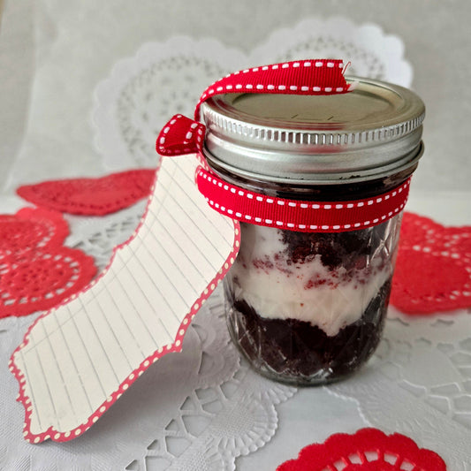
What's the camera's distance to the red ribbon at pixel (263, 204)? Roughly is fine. Roughly 29 centimetres.
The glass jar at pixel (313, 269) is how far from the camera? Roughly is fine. It's 30 centimetres away.
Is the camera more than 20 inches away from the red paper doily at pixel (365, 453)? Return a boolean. False
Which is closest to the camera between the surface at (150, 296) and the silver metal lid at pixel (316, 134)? That's the silver metal lid at pixel (316, 134).
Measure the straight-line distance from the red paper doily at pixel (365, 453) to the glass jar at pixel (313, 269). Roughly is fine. The distance is about 6 centimetres.
